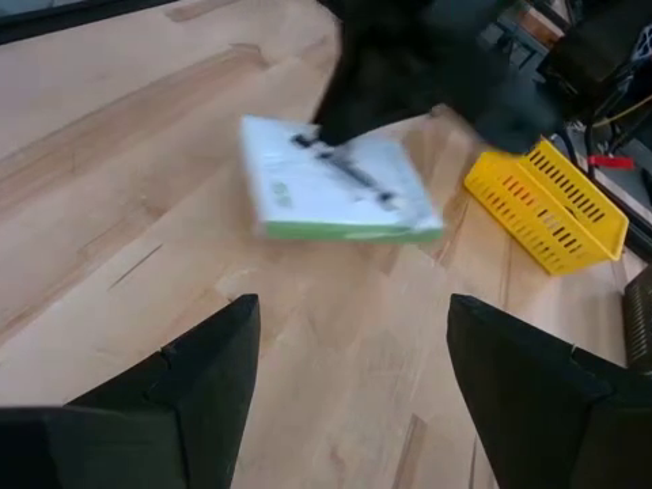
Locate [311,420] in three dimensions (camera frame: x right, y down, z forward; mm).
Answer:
(-7, 85, 213)

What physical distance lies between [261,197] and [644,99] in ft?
13.82

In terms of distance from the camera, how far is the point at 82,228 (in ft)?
0.69

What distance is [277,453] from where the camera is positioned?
19.6 centimetres

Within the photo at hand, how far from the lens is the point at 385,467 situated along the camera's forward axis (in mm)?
218

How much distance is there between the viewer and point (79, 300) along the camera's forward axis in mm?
191

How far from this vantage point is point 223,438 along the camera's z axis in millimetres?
77

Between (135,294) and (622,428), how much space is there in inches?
7.76

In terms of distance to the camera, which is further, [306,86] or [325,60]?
[325,60]

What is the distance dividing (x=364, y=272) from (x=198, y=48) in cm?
22.2

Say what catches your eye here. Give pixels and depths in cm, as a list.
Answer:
- yellow basket [548,205]: 38.9 cm
- box [337,184]: 22.7 cm

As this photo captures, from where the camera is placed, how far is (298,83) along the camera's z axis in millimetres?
392

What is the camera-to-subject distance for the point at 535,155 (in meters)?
0.47

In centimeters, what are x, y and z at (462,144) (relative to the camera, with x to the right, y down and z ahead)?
(15.1, -11.0, 48.9)

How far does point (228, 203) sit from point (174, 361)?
0.21m

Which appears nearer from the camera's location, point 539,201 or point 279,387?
point 279,387

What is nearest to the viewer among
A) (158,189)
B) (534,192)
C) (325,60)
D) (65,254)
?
(65,254)

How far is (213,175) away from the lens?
0.901 feet
